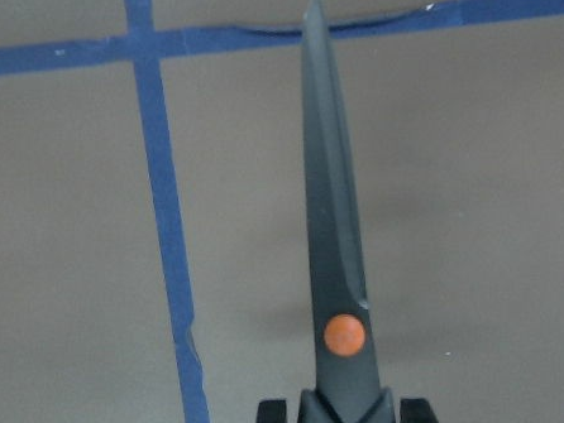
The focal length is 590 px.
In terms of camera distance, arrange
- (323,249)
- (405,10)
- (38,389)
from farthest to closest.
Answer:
1. (38,389)
2. (405,10)
3. (323,249)

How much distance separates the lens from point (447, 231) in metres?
0.235

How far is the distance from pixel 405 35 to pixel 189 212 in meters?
0.108

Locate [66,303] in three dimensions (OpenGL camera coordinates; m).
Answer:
(-0.087, -0.037, -0.240)

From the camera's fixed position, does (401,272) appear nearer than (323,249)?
No

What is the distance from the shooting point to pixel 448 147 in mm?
230

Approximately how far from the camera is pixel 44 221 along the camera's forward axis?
9.25 inches

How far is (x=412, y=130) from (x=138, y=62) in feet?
0.357

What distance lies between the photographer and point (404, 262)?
23.7 centimetres

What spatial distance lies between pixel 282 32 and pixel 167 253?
97 millimetres

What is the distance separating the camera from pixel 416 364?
0.243 metres

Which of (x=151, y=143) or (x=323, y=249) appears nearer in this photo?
(x=323, y=249)

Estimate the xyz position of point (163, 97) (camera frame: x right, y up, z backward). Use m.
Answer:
(-0.045, 0.044, -0.228)

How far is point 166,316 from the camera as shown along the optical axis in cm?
24.0

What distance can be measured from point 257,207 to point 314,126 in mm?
92

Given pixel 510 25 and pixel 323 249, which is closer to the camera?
pixel 323 249

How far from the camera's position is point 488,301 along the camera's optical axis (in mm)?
239

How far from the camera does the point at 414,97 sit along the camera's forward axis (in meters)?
0.227

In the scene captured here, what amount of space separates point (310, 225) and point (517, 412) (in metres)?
0.161

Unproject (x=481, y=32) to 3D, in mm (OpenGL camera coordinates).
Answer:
(76, 69, -224)

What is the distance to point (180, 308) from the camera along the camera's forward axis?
0.240m

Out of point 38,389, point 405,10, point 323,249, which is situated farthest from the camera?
point 38,389

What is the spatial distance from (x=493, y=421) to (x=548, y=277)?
6.6cm
